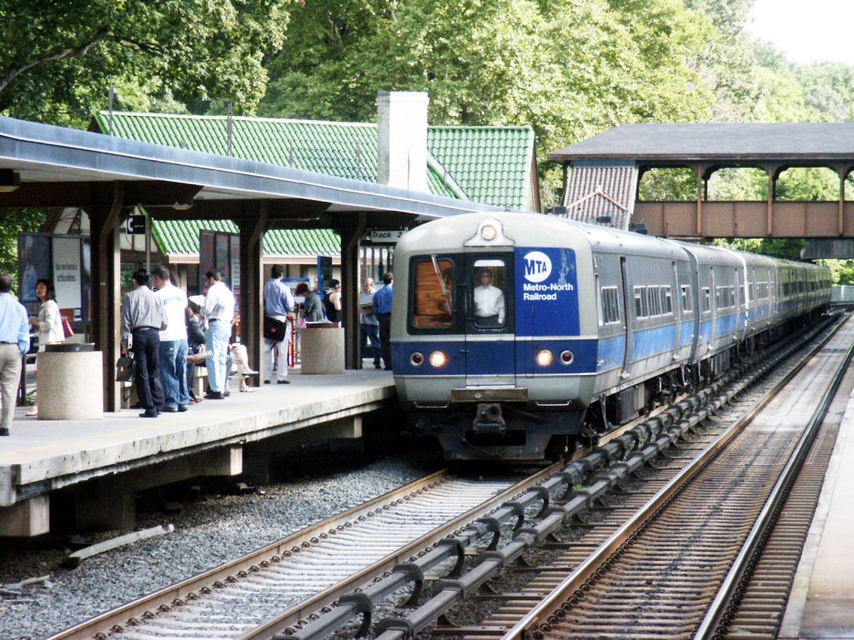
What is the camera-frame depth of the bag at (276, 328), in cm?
5280.0
